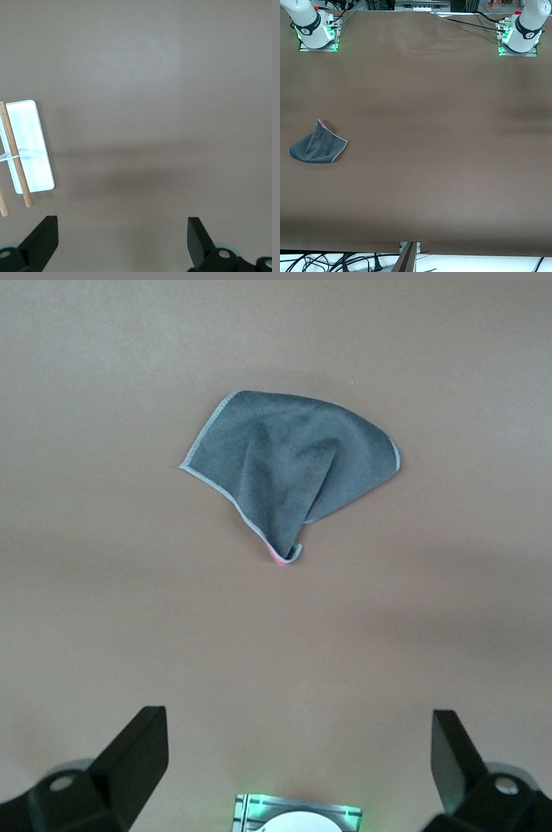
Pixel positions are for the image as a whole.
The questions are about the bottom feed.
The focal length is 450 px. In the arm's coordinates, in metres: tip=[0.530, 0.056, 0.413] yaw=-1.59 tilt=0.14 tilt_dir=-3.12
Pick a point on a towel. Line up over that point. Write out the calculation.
Towel: at (290, 478)
Going straight down, the gripper lands at: (319, 518)
Error right in the picture ≈ -0.034 m
Error up in the picture ≈ 0.050 m
Picture right, in the arm's axes = (cos(yaw), sin(yaw)) = (cos(-1.59), sin(-1.59)) = (-0.019, -1.000)
Picture up, in the arm's axes = (-sin(yaw), cos(yaw)) = (1.000, -0.019)
Move = error right * picture right + error up * picture up = -0.034 * (-0.019, -1.000) + 0.050 * (1.000, -0.019) = (0.051, 0.033) m
Target = tip + move = (0.530, 0.056) + (0.051, 0.033) = (0.581, 0.089) m
Length of the move = sqrt(0.051^2 + 0.033^2) = 0.061 m
Lined up before the move (within 0.02 m)? 0.061 >= 0.02, so no
